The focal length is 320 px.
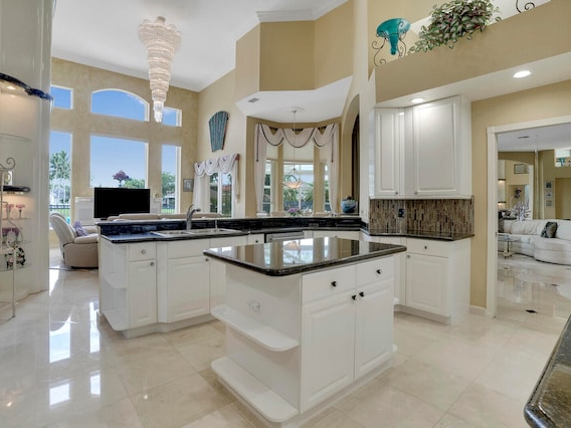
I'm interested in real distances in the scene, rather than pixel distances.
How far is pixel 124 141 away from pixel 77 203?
2.05 meters

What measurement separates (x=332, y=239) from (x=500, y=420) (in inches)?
59.3

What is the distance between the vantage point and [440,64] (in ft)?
9.85

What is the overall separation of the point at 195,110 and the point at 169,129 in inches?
40.5

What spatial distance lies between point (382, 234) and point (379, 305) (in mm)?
1497

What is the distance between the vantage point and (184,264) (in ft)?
9.82

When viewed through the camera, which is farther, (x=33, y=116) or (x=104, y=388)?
(x=33, y=116)

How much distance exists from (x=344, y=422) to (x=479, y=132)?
10.5 feet

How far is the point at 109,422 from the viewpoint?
1.77m

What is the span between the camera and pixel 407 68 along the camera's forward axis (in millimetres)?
3229

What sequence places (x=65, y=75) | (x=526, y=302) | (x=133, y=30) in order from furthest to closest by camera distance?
(x=65, y=75) → (x=133, y=30) → (x=526, y=302)

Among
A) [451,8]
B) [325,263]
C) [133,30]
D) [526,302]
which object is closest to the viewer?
[325,263]

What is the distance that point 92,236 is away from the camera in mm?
5889

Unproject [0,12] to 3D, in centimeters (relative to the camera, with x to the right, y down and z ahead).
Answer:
(-329, -233, 376)

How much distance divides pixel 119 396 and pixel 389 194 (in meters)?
3.13

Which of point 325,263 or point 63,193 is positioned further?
point 63,193

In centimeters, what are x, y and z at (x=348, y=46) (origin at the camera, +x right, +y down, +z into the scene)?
(93, -245, 461)

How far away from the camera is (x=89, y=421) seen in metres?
1.77

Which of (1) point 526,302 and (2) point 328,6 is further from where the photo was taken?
(2) point 328,6

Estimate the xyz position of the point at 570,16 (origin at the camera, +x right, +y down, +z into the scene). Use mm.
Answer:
(2133, -1477, 2304)

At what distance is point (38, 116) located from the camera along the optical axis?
426cm

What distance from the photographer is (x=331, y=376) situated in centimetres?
181

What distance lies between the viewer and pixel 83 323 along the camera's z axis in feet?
10.6
